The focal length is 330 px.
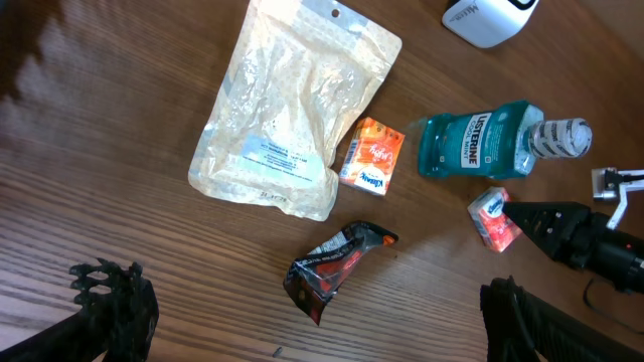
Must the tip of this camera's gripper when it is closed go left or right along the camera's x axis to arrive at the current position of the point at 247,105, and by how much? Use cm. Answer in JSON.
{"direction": "left", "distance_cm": 7.0}

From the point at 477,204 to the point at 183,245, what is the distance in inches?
14.32

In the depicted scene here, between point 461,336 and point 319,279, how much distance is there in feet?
0.824

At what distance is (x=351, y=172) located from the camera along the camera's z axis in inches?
13.72

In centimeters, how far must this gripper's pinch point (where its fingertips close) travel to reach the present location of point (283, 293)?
27.4

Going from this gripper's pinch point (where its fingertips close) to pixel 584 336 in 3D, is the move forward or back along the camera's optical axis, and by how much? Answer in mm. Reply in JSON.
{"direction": "back", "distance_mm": 33}

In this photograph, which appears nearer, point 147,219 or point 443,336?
point 147,219

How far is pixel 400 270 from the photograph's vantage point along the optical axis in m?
0.409

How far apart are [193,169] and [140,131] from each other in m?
0.060

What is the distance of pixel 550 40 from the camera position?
49.3cm

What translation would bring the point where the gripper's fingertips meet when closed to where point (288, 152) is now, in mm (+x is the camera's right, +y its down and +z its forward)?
(-33, -62, 221)

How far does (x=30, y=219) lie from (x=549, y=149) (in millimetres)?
431

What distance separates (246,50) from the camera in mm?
307

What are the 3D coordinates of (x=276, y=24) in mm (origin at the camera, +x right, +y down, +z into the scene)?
(-45, -152, 314)

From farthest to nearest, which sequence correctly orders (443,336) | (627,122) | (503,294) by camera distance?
(627,122)
(443,336)
(503,294)

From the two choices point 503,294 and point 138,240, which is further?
point 138,240

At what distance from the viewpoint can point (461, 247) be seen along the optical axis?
44.5cm

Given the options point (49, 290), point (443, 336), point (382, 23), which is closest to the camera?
point (49, 290)

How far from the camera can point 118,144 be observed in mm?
287

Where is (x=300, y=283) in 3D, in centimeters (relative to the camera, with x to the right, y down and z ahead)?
(-2.4, 10.6, 34.2)

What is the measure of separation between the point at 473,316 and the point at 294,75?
15.99 inches

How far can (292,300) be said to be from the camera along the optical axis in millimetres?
335

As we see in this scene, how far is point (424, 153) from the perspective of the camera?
1.312 ft

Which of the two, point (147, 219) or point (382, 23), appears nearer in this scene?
point (147, 219)

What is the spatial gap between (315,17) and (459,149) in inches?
7.95

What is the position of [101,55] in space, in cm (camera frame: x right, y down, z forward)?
(-19.2, -10.9, 27.9)

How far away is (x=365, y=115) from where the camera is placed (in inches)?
14.92
